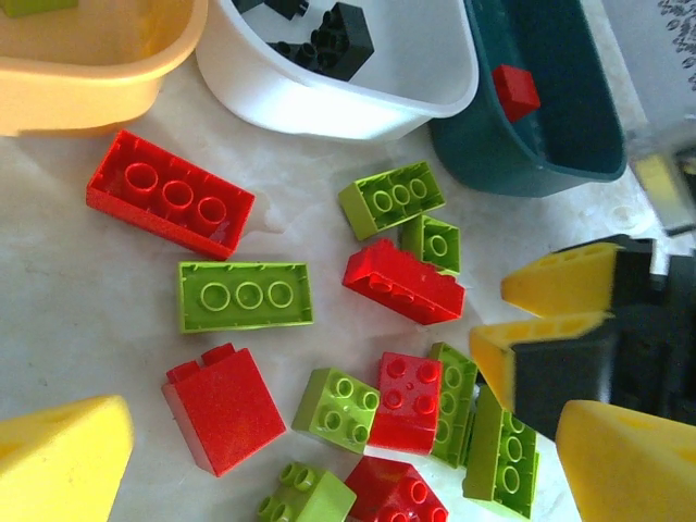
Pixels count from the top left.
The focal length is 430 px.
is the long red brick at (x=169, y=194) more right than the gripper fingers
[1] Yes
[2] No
[2] No
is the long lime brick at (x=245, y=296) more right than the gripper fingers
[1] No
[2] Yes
[1] No
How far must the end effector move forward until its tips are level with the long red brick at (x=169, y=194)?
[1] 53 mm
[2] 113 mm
[2] 113 mm
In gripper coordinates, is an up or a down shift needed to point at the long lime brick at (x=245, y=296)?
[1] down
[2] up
[1] down
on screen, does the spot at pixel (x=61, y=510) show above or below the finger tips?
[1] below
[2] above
[1] below
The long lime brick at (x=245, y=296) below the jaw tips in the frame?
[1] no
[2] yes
[1] no
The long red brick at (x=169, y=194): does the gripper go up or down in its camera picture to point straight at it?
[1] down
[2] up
[2] up
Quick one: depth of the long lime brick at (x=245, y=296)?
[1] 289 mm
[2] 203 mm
[2] 203 mm
